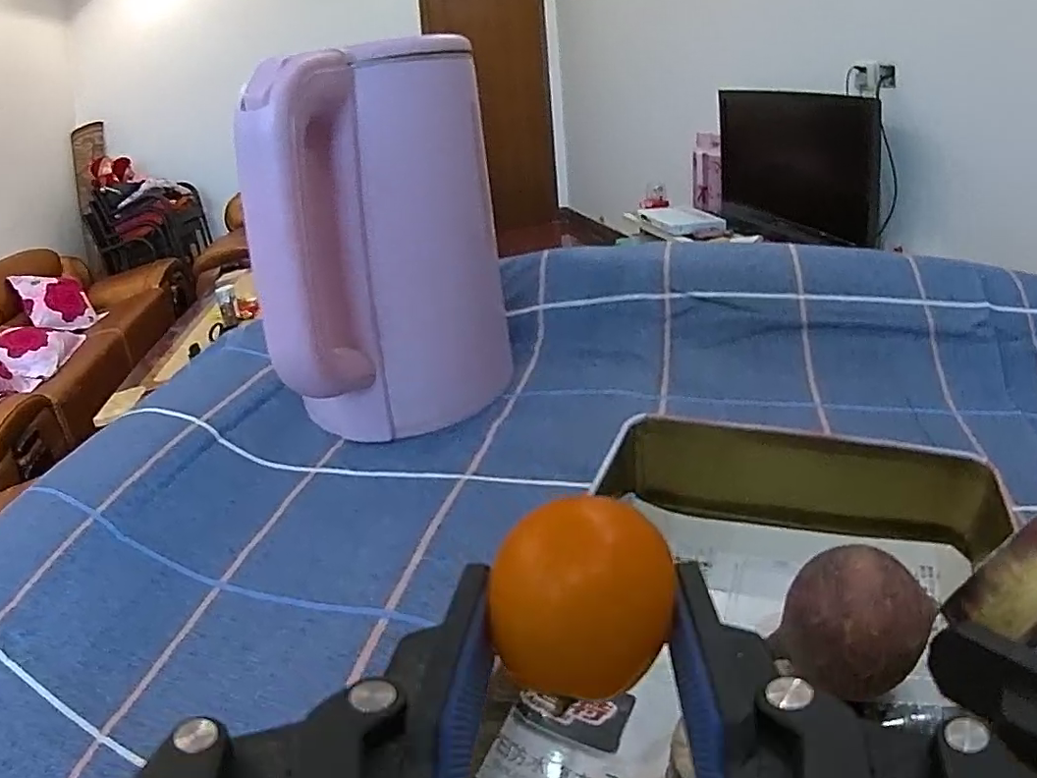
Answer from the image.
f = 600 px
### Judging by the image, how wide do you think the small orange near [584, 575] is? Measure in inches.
1.3 in

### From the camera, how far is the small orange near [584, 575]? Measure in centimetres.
9.8 cm

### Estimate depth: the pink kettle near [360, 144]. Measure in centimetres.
24.7 cm

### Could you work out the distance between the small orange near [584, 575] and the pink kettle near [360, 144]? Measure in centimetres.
24.1 cm

